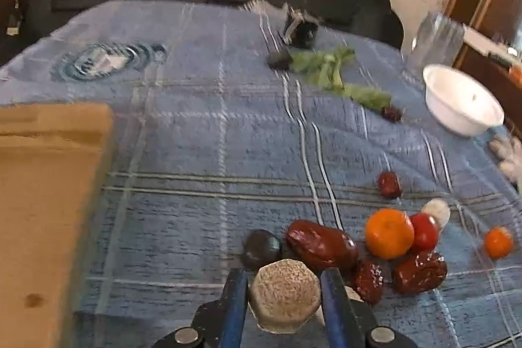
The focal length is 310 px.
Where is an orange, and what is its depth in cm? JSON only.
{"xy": [389, 229], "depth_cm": 19.6}
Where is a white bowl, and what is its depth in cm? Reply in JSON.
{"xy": [457, 99], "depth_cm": 43.6}
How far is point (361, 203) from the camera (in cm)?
24.4
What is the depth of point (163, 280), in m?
0.16
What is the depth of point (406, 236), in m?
0.19
